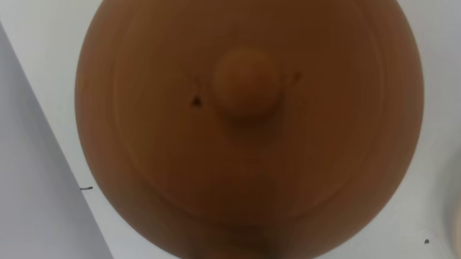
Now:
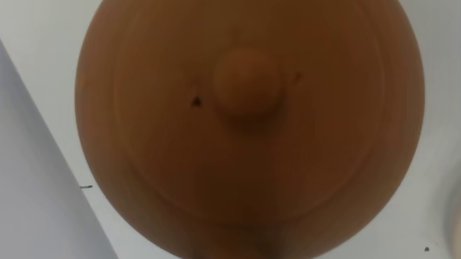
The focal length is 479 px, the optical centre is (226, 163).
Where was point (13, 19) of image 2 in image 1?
[22, 20]
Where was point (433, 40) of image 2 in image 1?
[430, 33]
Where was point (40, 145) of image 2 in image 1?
[41, 147]
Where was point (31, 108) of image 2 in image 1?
[34, 109]
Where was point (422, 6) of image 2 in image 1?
[419, 0]
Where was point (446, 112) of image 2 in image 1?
[444, 102]
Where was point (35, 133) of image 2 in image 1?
[37, 135]
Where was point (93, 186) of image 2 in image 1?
[94, 188]
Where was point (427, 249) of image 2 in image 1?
[427, 241]
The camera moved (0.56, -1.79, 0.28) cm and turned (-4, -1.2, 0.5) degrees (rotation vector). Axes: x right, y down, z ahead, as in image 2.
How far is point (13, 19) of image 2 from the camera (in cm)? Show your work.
Same point in image 1: (22, 20)
Lens distortion: small
Without the rotation = (22, 20) rotated by (4, 1.2, -0.5) degrees = (28, -14)
Shift in y = -14 - 19 = -33 px
Pixels from centre = -14 - 163 = -177 px
Depth = (focal length * move down - pixels from centre * move ahead) / shift = (479 * (-1.79) - (-177) * 0.28) / (-33) = (-857.41 - (-49.56)) / (-33) = -807.85 / (-33) = 24.5 cm
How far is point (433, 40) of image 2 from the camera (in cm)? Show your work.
Same point in image 1: (430, 33)
Lens distortion: small
Without the rotation = (430, 33) rotated by (4, 1.2, -0.5) degrees = (445, -7)
Shift in y = -7 - 40 = -47 px
Pixels from centre = -7 - 163 = -170 px
Depth = (focal length * move down - pixels from centre * move ahead) / shift = (479 * (-1.79) - (-170) * 0.28) / (-47) = (-857.41 - (-47.6)) / (-47) = -809.81 / (-47) = 17.2 cm
